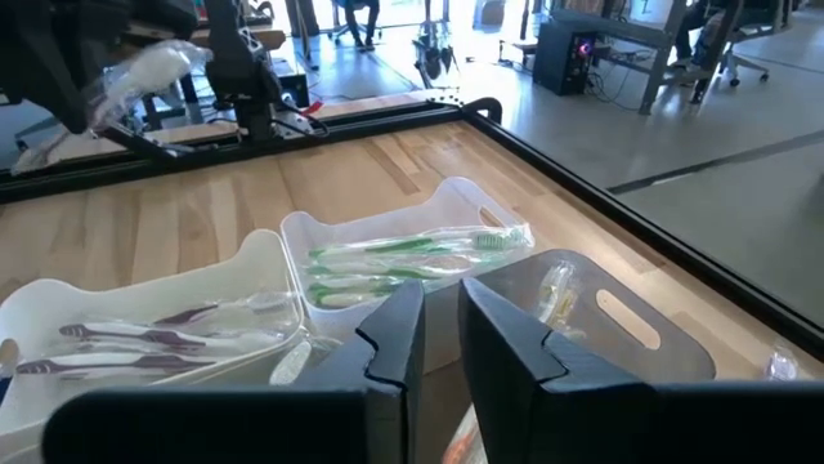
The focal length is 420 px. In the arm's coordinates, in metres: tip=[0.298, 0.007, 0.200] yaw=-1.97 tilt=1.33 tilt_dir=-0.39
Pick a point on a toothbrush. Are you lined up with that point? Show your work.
Toothbrush: at (98, 365)
Where the gripper would land if lowered straight down: below the image
Error right in the image ~ -0.236 m
Error up in the image ~ 0.104 m
Image right, in the arm's axes = (cos(yaw), sin(yaw)) = (cos(-1.97), sin(-1.97)) = (-0.389, -0.921)
Image up, in the arm's axes = (-sin(yaw), cos(yaw)) = (0.921, -0.389)
Move = error right * image right + error up * image up = -0.236 * (-0.389, -0.921) + 0.104 * (0.921, -0.389) = (0.188, 0.177) m
Goal = tip + move = (0.298, 0.007) + (0.188, 0.177) = (0.486, 0.184) m
Distance to move = sqrt(0.188**2 + 0.177**2) = 0.258 m
Lined up (within 0.02 m)? 0.258 >= 0.02, so no
